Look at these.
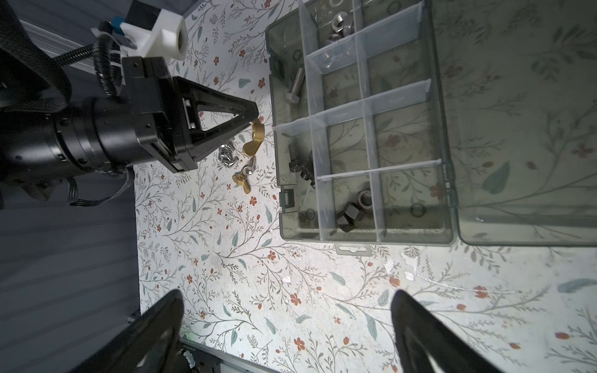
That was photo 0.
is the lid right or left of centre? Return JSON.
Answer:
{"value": "right"}
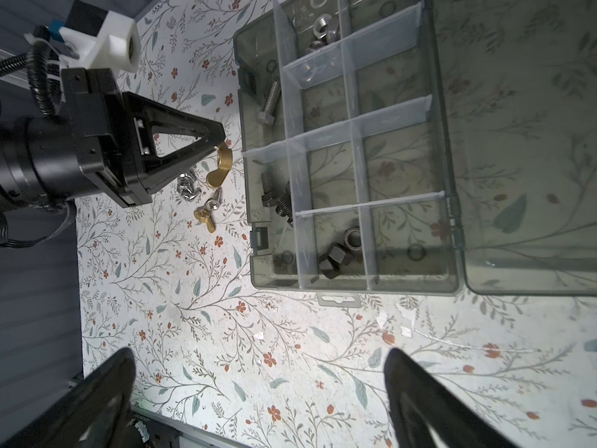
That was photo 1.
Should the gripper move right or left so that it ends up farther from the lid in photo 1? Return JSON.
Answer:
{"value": "left"}
